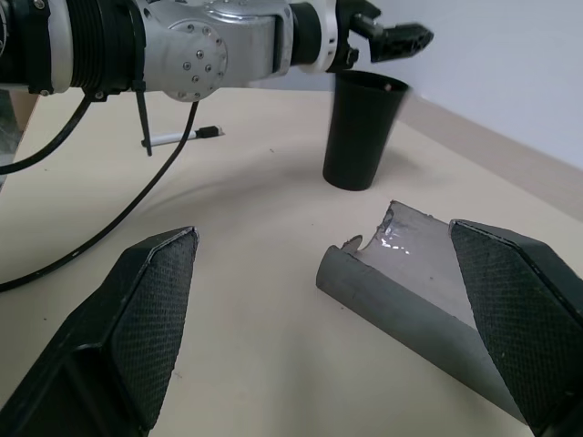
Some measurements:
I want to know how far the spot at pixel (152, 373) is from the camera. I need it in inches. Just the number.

2.7

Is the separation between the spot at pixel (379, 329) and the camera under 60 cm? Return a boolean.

True

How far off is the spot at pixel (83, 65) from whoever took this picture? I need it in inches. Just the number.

7.7

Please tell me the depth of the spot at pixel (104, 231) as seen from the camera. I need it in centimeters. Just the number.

28.3

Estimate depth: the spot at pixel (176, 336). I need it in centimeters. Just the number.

8.2

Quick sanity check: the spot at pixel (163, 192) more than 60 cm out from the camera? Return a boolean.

False

